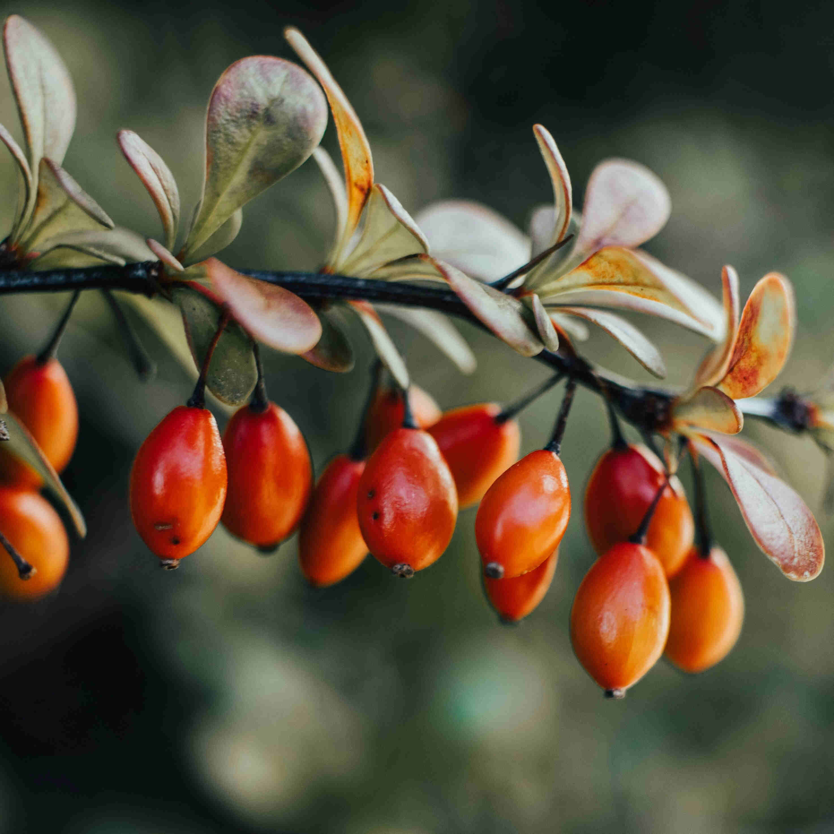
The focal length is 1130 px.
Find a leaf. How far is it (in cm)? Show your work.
Location: (347, 137)
Edges: (295, 28), (355, 230)
Apparent size = √((355 − 295)² + (230 − 28)²) = 211 px
True size ≈ 1.3 cm
Distance = focal length × true size / apparent size = 1130 × 1.3 / 211 = 7.0 cm
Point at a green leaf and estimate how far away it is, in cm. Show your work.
Location: (254, 137)
Edges: (186, 260), (293, 63)
Apparent size = √((293 − 186)² + (260 − 63)²) = 224 px
True size ≈ 1.3 cm
Distance = focal length × true size / apparent size = 1130 × 1.3 / 224 = 6.6 cm
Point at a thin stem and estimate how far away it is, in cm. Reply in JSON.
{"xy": [361, 429], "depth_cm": 8.3}
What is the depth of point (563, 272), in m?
0.071
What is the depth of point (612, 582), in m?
0.071
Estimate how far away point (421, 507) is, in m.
0.069
